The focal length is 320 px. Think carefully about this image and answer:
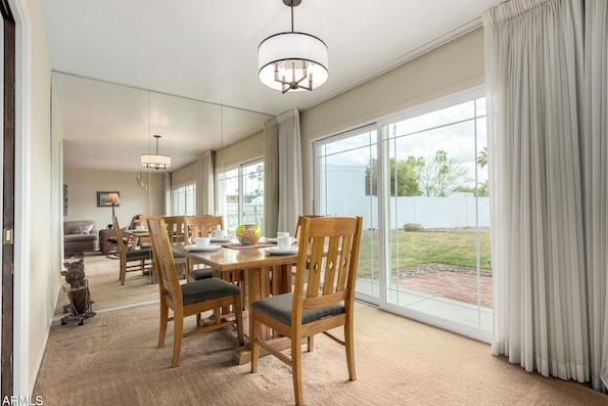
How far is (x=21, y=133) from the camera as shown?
1.69 metres

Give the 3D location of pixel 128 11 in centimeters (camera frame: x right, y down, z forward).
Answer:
(-130, -141, 231)

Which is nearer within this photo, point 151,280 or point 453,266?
point 453,266

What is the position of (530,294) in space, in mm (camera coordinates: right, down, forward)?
(1506, 604, 2142)

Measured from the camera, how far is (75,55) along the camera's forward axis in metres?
2.92

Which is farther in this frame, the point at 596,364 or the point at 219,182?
the point at 219,182

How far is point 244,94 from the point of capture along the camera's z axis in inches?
157

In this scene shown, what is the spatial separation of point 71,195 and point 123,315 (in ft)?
4.89

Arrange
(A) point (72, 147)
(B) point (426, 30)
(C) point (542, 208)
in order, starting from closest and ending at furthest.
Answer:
(C) point (542, 208) → (B) point (426, 30) → (A) point (72, 147)

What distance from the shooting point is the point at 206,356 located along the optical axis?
7.50 ft

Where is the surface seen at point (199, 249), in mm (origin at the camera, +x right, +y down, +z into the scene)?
(-781, 344, 2358)

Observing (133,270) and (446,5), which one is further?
(133,270)

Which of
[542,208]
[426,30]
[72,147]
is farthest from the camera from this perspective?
[72,147]

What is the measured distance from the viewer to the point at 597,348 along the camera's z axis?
1.92 m

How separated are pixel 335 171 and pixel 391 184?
92cm

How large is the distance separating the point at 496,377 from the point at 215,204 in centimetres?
350

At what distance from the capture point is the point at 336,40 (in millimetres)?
2807

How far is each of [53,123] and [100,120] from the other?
1.85 ft

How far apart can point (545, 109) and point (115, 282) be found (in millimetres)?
4391

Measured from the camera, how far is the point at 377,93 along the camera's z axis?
3471mm

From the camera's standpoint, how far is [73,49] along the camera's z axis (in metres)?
2.81

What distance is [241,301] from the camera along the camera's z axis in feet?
8.22

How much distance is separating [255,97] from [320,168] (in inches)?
49.5
